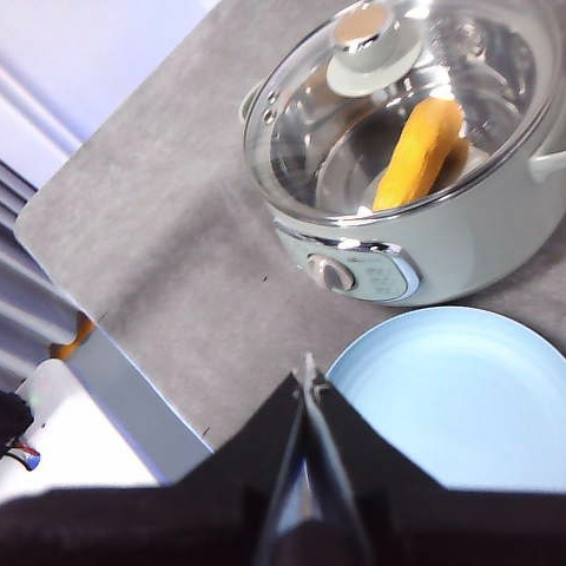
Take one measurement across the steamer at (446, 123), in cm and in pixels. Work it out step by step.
Physical size: about 23.5 cm
Edge pixels: (287, 250), (560, 34)
Size in pixels = sqrt((560 - 287)^2 + (250 - 34)^2) = 348 px
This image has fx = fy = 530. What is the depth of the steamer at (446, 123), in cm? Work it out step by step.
Distance = focal length * physical size / size in pixels = 530 * 23.5 / 348 = 35.8 cm
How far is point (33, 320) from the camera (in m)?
1.615
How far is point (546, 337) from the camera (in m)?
0.390
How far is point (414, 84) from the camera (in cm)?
48.0
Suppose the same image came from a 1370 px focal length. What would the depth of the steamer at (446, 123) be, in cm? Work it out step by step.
Distance = focal length * physical size / size in pixels = 1370 * 23.5 / 348 = 92.5 cm
